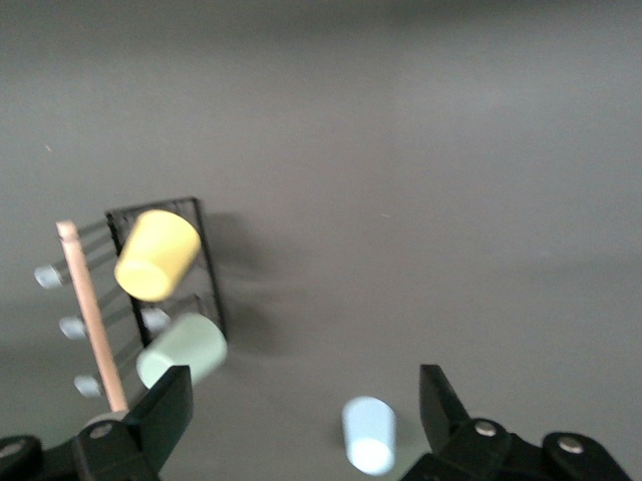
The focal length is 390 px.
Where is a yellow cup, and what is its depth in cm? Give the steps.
Pixel: (155, 255)
Opposite edges: (133, 297), (179, 216)
Apparent size = sqrt((179 - 133)**2 + (297 - 216)**2) = 93 px
Physical size ~ 10.6 cm
Depth = focal length * physical size / apparent size = 390 * 10.6 / 93 = 44.5 cm
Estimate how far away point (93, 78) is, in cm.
51.2
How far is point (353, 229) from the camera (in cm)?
54.7
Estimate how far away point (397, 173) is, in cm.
52.3
